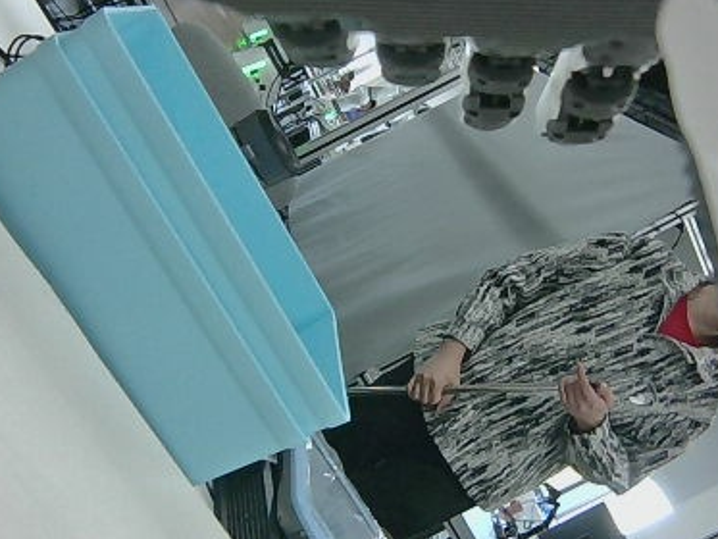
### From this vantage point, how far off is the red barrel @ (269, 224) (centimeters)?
Not found

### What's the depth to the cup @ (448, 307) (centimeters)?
Not visible

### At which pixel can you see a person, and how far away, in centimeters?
(561, 378), 185.7 cm

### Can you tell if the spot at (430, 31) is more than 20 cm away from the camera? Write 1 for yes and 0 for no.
0

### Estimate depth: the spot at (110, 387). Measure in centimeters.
59.6

